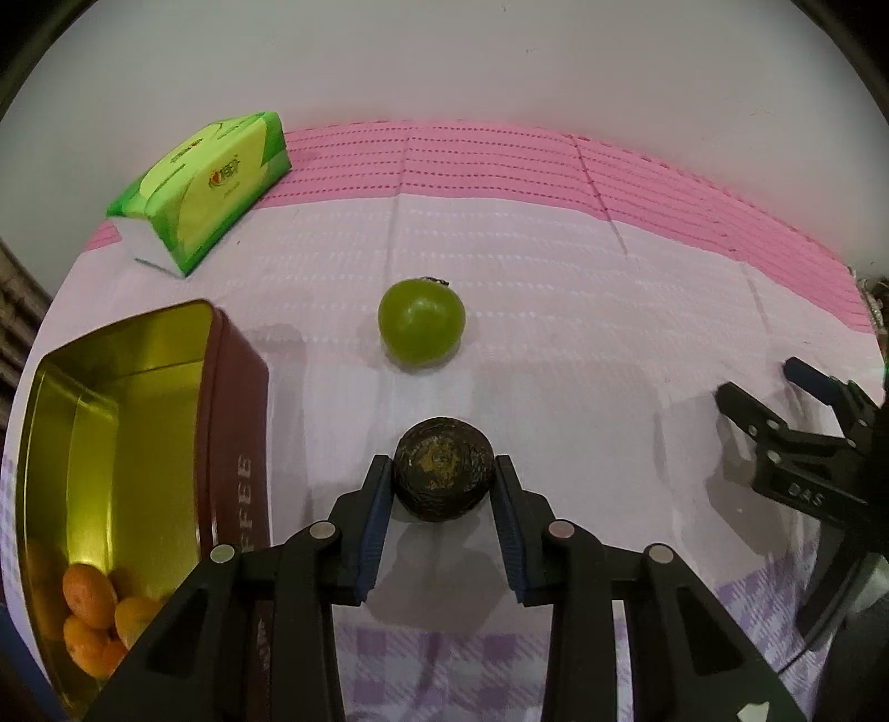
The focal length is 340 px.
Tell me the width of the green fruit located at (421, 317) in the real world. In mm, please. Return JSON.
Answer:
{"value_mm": 36}
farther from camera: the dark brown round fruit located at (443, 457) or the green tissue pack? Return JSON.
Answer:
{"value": "green tissue pack"}
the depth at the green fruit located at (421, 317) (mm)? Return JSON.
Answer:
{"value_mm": 135}
